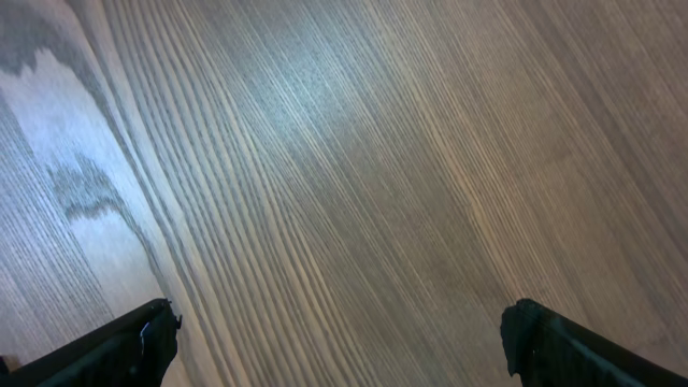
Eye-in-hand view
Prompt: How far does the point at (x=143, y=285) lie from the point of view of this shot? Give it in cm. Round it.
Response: About 26 cm from the camera.

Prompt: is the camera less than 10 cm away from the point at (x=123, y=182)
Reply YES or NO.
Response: NO

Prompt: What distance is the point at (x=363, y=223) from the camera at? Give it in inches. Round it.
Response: Roughly 11 in from the viewpoint.

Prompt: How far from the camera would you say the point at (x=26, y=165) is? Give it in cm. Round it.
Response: 26 cm from the camera.

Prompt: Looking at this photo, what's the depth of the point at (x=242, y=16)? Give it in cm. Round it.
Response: 27 cm from the camera.

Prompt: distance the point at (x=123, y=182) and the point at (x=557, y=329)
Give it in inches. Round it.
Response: 11 in or so.

